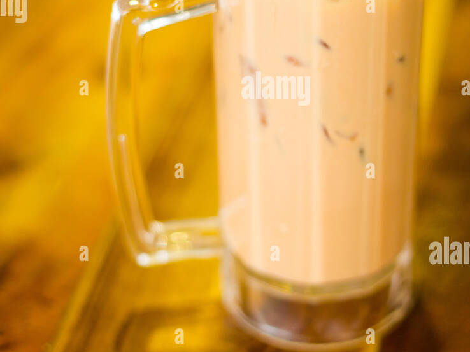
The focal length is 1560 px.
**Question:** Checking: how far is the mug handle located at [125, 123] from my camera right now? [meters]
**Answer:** 0.620 meters from the camera.

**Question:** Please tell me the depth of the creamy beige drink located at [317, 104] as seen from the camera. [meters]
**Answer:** Around 0.570 meters.

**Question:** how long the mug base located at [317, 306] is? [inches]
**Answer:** Maybe 2.9 inches.

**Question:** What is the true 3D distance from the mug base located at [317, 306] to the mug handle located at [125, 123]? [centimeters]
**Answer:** I'd say 10.5 centimeters.

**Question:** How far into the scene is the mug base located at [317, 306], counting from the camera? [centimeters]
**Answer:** It's roughly 61.1 centimeters from the lens.

